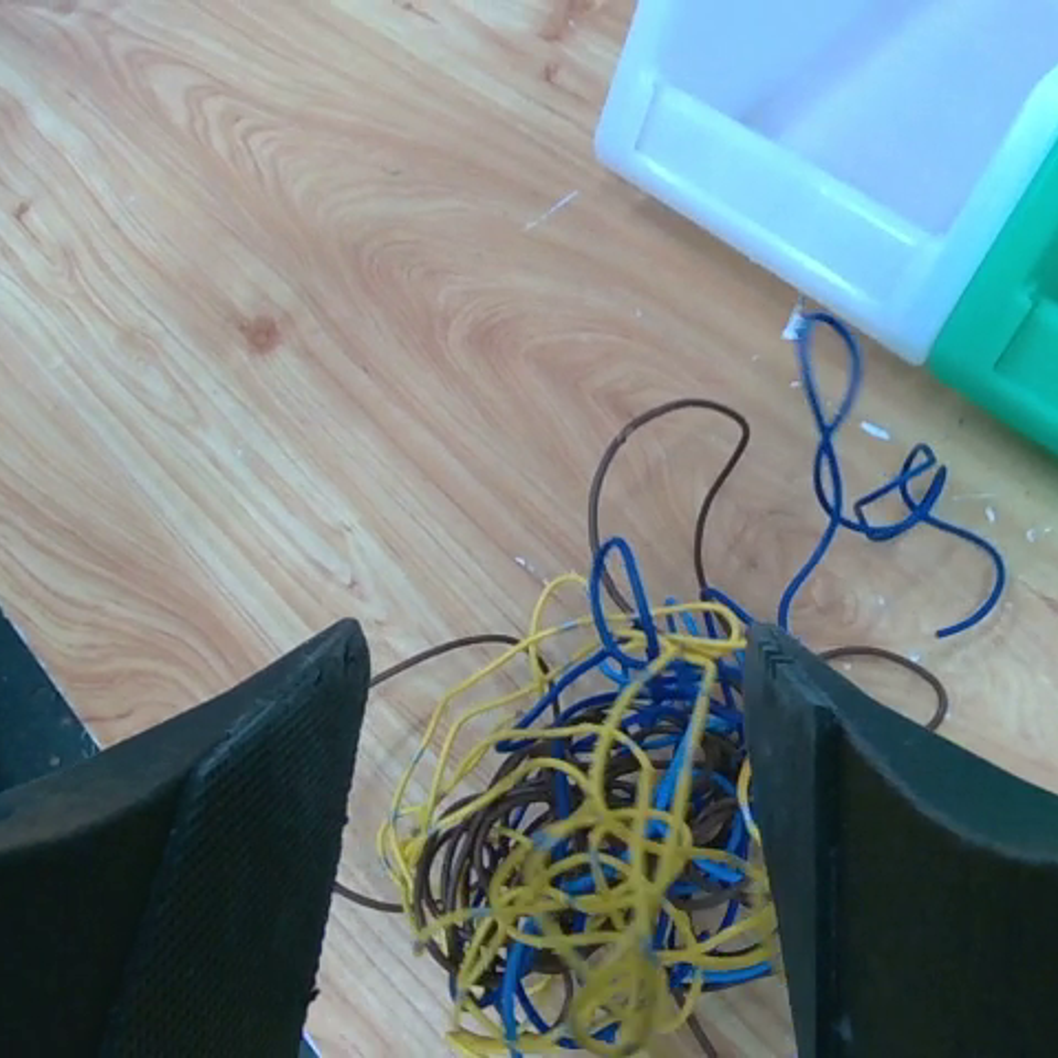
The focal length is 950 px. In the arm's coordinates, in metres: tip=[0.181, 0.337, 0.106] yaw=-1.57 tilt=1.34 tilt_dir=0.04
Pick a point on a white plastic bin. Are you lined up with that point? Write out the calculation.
White plastic bin: at (840, 126)
Going straight down, the gripper lands at: (612, 742)
Offset right in the picture ≈ 0.071 m
Offset up in the picture ≈ 0.206 m
Picture right, in the arm's axes = (cos(yaw), sin(yaw)) = (cos(-1.57), sin(-1.57)) = (0.001, -1.000)
Picture up, in the arm's axes = (-sin(yaw), cos(yaw)) = (1.000, 0.001)
Move = offset right * picture right + offset up * picture up = 0.071 * (0.001, -1.000) + 0.206 * (1.000, 0.001) = (0.206, -0.071) m
Goal = tip + move = (0.181, 0.337) + (0.206, -0.071) = (0.387, 0.266) m
Distance to move = sqrt(0.206^2 + (-0.071)^2) = 0.218 m
Lined up (within 0.02 m)? 0.218 >= 0.02, so no
